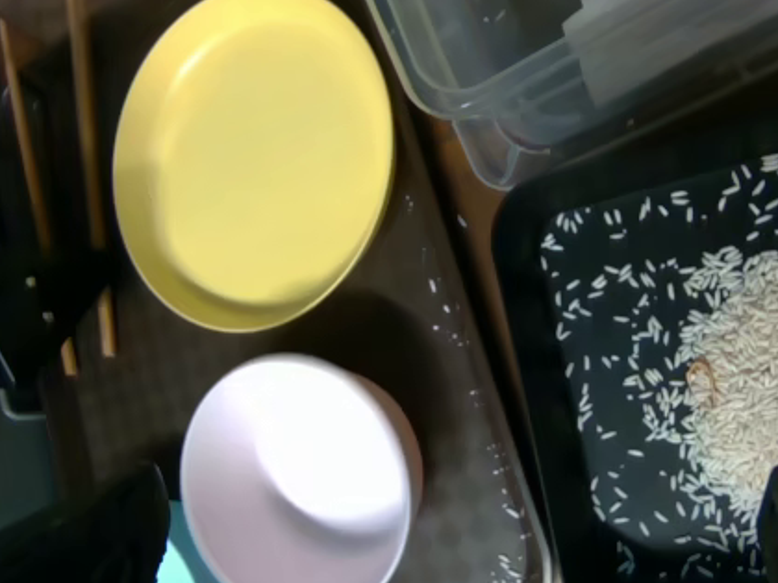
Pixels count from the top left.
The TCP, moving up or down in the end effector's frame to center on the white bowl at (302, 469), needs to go 143 millimeters down.
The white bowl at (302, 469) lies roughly 242 millimeters from the fingertips.
